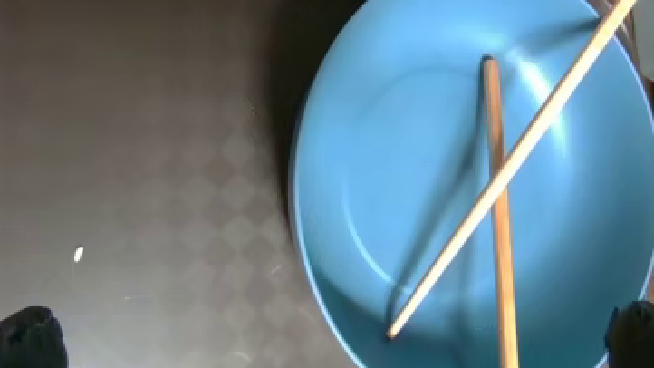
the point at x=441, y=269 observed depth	27.9 cm
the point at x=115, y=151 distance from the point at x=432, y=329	17.0 cm
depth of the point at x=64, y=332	23.3 cm
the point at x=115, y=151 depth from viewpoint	23.9 cm
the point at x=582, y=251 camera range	31.1 cm
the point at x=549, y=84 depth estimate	31.3 cm
